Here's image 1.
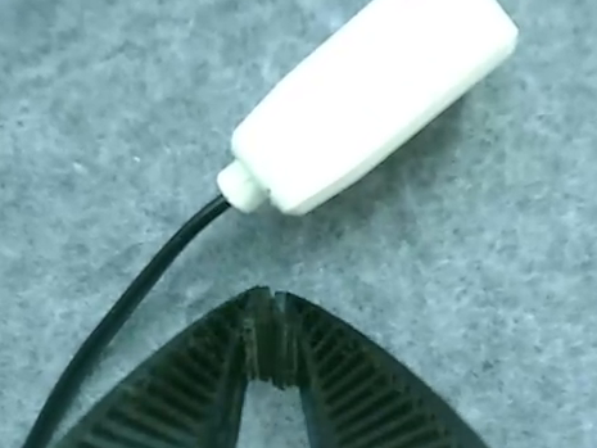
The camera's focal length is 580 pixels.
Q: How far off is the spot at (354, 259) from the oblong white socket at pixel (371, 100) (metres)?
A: approx. 0.042m
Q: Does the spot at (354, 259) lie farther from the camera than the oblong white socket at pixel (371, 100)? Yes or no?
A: yes
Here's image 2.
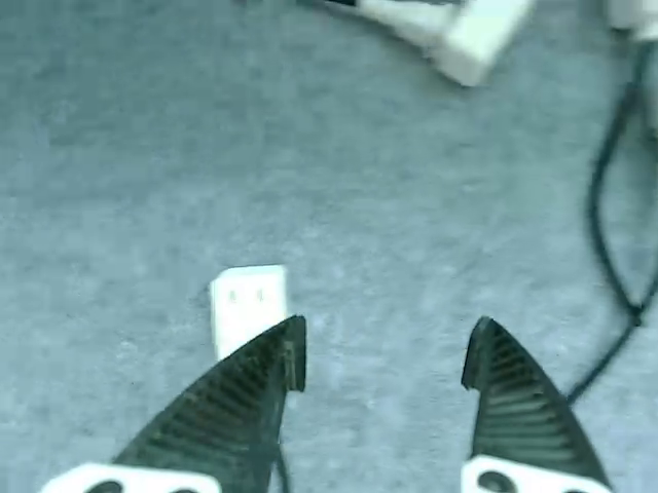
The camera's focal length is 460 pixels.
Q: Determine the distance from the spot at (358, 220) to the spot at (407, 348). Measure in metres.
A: approx. 0.065m
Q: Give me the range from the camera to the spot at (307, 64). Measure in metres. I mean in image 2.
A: approx. 0.209m
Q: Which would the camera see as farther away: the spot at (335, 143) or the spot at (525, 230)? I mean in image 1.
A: the spot at (525, 230)
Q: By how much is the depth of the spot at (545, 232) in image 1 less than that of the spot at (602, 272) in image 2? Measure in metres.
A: 0.088m
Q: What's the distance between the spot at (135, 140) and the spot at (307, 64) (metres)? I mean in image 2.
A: approx. 0.088m
